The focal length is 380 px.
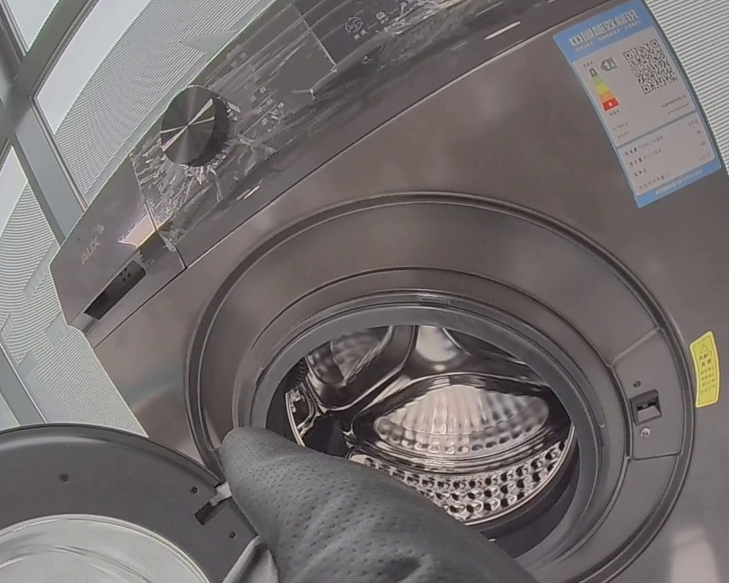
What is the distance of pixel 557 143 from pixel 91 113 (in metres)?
1.642

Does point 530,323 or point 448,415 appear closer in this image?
point 530,323

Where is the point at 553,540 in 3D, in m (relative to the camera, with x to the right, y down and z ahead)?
(0.182, 0.216, 0.284)

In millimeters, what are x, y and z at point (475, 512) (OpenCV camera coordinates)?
(147, 266, 414)

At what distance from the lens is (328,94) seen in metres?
0.228

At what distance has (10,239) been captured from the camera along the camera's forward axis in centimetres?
142.1

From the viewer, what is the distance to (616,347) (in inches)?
9.40

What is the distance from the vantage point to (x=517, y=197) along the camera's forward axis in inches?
8.95

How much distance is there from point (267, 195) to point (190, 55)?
1155mm

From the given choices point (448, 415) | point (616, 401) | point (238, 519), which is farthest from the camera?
point (448, 415)

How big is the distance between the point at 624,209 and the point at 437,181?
0.383 ft

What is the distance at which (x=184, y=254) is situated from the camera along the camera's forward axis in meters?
0.295

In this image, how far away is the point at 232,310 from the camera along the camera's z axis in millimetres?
308

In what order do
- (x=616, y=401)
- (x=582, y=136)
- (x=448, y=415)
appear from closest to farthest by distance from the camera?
(x=582, y=136)
(x=616, y=401)
(x=448, y=415)

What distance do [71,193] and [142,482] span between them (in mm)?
1488

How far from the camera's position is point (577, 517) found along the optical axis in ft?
0.889

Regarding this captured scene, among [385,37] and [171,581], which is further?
[171,581]

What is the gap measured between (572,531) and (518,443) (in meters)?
0.301

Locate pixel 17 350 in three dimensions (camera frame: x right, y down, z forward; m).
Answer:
(-2.134, 0.312, 1.683)

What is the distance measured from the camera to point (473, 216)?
0.239 m

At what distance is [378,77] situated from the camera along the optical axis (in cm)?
22.1

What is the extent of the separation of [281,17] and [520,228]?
21.1 cm

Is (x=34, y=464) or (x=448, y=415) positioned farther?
(x=448, y=415)
